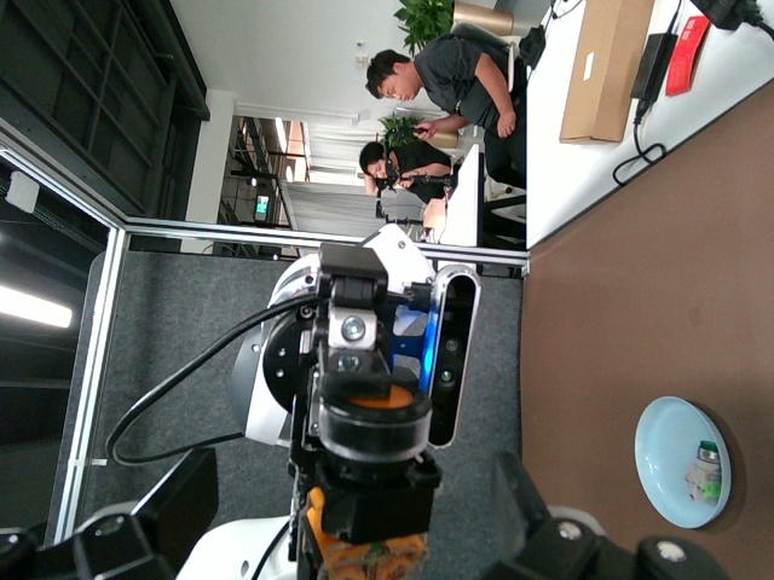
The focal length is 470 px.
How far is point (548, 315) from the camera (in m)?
1.221
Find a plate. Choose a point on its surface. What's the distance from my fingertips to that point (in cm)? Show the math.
Where the fingertips would meet: at (359, 462), depth ≈ 16.4 cm
Plate: at (673, 428), depth ≈ 71.1 cm
Forward = object depth - fingertip depth = 71.1 - 16.4 = 54.7 cm
Right of the fingertips ≈ 44.5 cm
Down from the fingertips ≈ 15.0 cm
Straight-line distance = √(forward² + right² + down²) = √(54.7² + 44.5² + 15.0²) = 72.1 cm
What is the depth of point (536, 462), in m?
1.215
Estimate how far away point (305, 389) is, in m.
0.243
